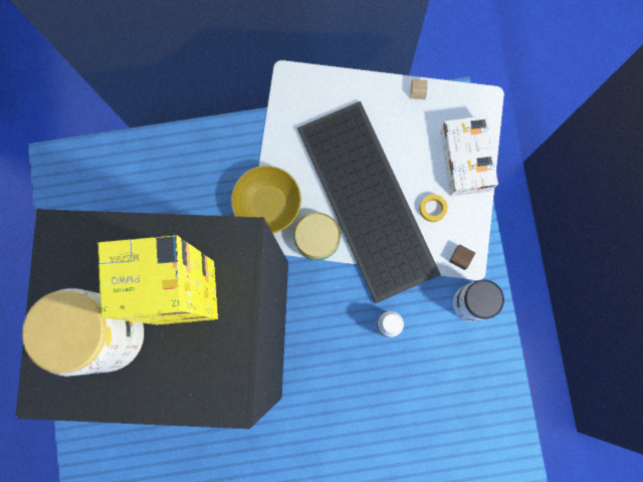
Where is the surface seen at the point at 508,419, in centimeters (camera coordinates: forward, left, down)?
(126.1, -33.1, 31.5)

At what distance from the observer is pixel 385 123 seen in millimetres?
1343

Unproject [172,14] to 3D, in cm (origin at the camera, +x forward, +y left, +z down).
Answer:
(155.3, 32.5, -49.3)

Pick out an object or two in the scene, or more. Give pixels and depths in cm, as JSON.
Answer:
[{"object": "bottle", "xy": [389, 324], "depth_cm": 119.7}, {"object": "can", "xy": [478, 300], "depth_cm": 117.2}, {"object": "bowl", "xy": [267, 196], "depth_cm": 132.2}, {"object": "box", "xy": [468, 156], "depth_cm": 126.8}]

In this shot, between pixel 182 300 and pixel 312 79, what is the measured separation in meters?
0.803

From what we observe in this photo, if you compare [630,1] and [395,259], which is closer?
[395,259]

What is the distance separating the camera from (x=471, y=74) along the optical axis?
2.271 m

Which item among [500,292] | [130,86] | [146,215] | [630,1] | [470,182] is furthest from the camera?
[630,1]

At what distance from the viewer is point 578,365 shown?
6.563 feet

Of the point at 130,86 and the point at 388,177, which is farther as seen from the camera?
the point at 130,86

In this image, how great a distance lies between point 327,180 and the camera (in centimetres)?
131.1

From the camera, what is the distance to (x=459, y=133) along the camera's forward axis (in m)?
1.275

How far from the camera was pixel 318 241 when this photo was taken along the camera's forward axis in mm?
1277

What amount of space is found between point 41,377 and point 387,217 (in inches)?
26.70

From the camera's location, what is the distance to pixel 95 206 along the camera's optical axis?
4.372 feet

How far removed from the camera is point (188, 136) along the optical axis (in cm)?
134.9

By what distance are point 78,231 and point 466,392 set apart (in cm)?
74.2

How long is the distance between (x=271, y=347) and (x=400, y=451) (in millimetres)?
377
